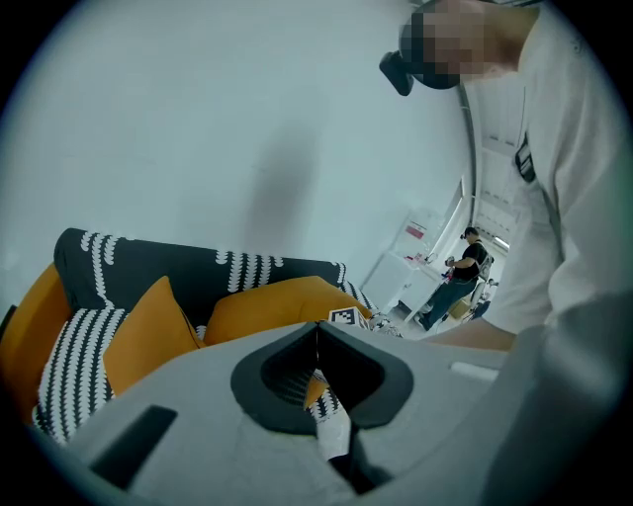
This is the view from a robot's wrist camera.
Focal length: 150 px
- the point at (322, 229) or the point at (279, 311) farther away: The point at (322, 229).
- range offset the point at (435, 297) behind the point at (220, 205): 140.7 cm.
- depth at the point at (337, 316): 31.7 cm.
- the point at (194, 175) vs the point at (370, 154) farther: The point at (370, 154).
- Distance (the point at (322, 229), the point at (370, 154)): 50.0 cm.
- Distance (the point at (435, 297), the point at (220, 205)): 280.9 cm.
